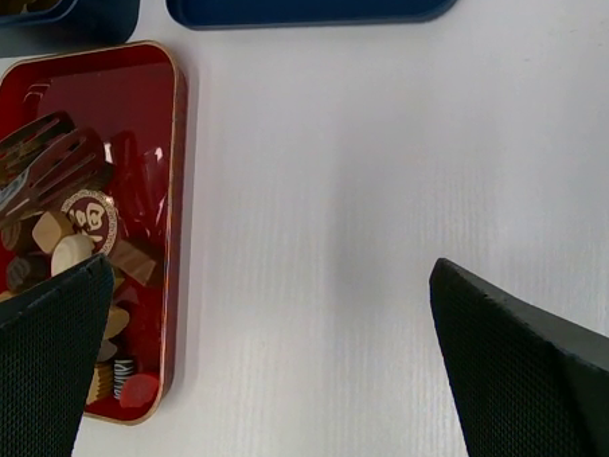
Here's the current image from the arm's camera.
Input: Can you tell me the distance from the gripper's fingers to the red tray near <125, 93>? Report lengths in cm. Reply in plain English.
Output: The gap from the gripper tips to the red tray near <125, 93> is around 25 centimetres.
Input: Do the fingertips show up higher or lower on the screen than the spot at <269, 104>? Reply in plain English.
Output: In the picture, the fingertips appear lower than the spot at <269, 104>.
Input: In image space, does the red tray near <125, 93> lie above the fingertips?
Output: Yes.
